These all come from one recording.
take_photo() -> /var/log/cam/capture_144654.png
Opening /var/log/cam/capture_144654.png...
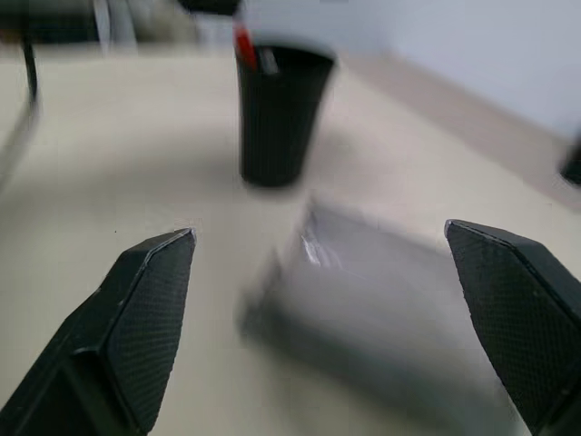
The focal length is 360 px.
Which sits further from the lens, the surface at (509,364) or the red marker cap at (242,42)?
The red marker cap at (242,42)
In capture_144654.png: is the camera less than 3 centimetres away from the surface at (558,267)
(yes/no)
No
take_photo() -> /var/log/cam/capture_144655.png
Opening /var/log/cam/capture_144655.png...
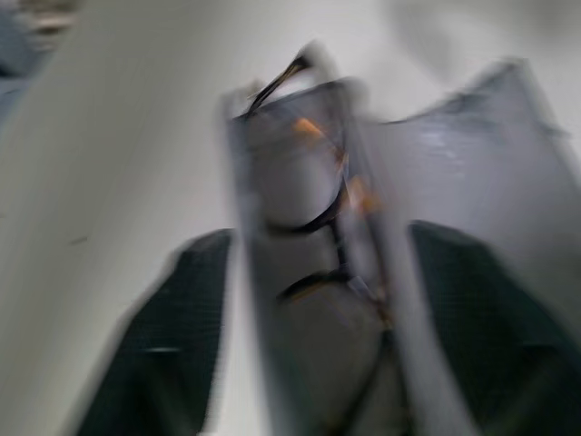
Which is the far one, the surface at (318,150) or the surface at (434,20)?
The surface at (434,20)
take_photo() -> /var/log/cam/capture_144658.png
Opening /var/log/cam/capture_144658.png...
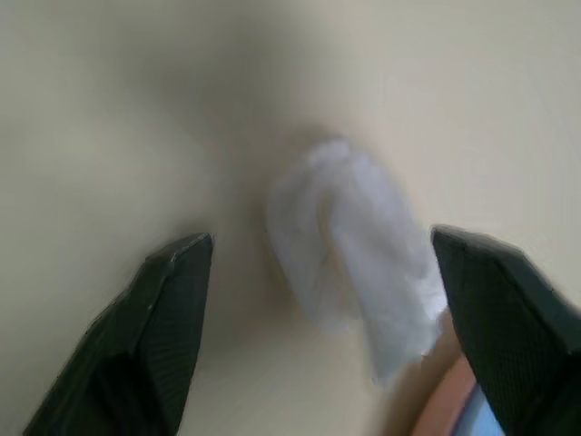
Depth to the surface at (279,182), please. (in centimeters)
11.5 centimetres
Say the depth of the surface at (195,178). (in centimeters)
10.6 centimetres
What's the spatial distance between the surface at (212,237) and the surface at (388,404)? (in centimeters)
8.1 centimetres
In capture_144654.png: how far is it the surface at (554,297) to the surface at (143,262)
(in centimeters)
7.6 centimetres
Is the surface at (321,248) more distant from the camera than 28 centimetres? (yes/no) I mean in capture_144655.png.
No
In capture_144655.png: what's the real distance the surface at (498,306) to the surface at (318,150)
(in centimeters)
9.8 centimetres
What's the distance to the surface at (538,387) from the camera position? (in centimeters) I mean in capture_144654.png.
6.4 centimetres
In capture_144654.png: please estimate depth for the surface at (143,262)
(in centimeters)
7.1 centimetres
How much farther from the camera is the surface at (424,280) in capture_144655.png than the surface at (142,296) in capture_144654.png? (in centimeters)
2.2 centimetres
